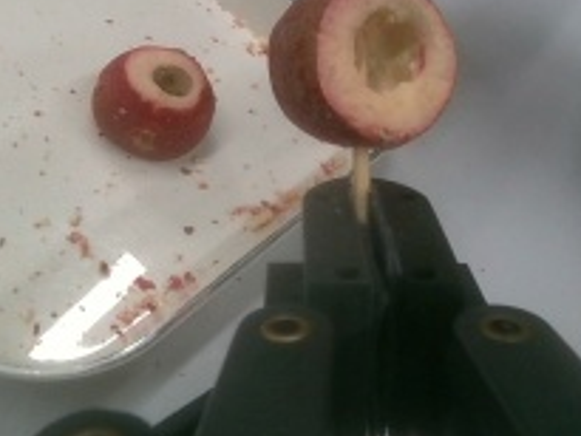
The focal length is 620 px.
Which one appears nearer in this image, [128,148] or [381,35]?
[381,35]

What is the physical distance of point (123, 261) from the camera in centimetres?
15.0

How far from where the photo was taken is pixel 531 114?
263mm

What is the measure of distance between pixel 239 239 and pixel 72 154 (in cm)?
4.9

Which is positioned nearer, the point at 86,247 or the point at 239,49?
the point at 86,247

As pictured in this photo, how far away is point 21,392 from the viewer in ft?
0.42

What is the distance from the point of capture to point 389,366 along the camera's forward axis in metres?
0.08

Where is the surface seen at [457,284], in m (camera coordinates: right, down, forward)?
(0.021, 0.008, 0.077)

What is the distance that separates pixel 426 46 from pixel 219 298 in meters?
0.09

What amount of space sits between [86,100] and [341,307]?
12.3 cm

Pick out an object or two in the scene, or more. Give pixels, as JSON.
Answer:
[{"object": "skewer", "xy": [361, 182]}]

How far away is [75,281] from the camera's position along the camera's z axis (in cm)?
14.3

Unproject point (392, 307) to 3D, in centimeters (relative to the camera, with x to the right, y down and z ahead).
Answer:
(1.3, 1.1, 7.8)

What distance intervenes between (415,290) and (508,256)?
14.2cm

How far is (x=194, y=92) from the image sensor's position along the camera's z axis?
0.536 feet

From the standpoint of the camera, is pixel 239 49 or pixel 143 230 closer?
pixel 143 230

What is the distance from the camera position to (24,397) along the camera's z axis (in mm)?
128

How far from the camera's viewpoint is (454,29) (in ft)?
0.92
